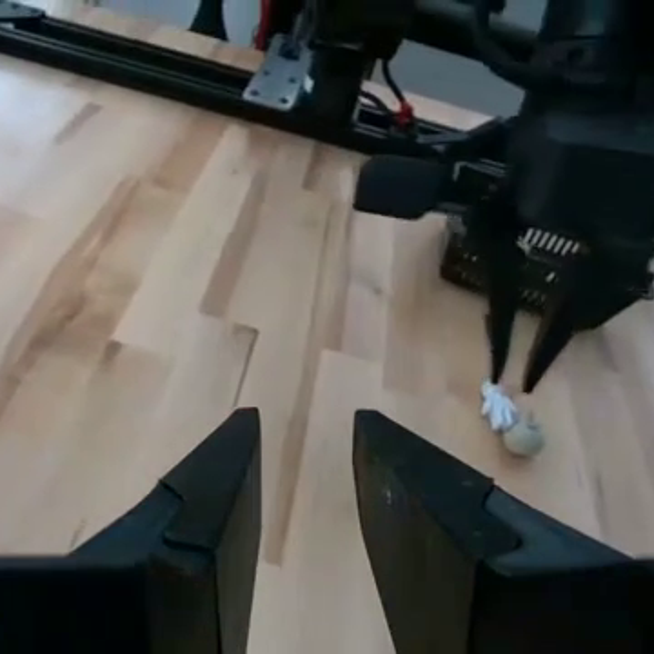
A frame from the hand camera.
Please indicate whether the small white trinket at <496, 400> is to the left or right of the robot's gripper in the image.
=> right
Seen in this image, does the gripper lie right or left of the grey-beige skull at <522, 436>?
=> left
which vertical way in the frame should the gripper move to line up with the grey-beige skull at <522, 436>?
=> down
